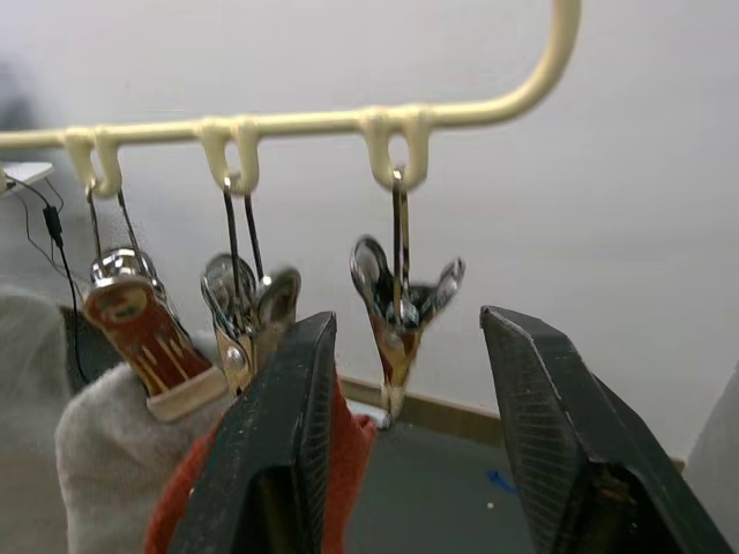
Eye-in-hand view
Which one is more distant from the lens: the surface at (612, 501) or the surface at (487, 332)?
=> surface at (487, 332)
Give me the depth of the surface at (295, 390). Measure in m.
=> 0.071
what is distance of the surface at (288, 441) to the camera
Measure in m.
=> 0.062
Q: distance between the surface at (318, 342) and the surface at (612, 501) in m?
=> 0.052
